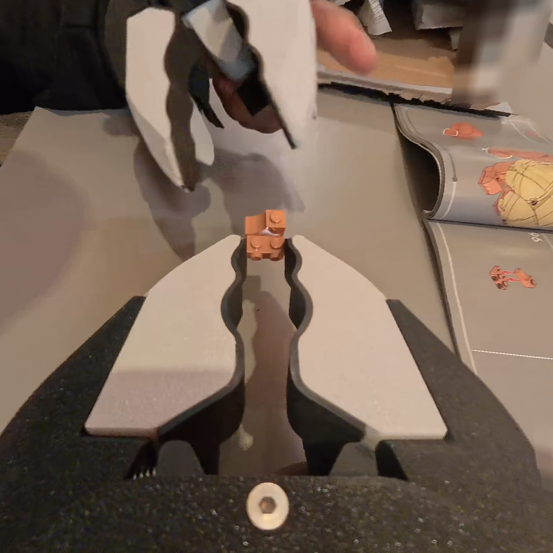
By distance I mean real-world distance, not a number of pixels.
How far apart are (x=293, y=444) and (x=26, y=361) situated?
134mm

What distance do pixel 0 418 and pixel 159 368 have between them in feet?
0.438

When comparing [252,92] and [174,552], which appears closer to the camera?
[174,552]

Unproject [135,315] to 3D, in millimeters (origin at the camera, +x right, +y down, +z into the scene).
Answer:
(-36, 10, 87)

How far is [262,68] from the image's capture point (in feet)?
0.417

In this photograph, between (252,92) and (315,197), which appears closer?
(252,92)

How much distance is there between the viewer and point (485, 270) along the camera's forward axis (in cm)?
21.9

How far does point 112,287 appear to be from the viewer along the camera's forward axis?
0.195 m

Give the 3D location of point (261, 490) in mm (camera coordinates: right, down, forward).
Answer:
(-2, 32, 53)

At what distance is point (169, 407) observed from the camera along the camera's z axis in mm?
67

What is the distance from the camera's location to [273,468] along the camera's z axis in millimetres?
154

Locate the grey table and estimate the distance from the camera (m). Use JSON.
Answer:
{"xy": [76, 254], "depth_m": 0.205}

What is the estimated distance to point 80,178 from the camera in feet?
0.792

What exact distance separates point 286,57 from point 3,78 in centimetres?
28.2

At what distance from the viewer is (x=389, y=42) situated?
408 mm

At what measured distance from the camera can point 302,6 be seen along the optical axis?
12.8 cm

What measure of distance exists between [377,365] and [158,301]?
56 mm

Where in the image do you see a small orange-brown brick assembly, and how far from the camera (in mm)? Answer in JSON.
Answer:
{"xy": [266, 237], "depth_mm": 143}

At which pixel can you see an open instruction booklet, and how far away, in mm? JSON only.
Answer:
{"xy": [526, 191], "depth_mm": 221}
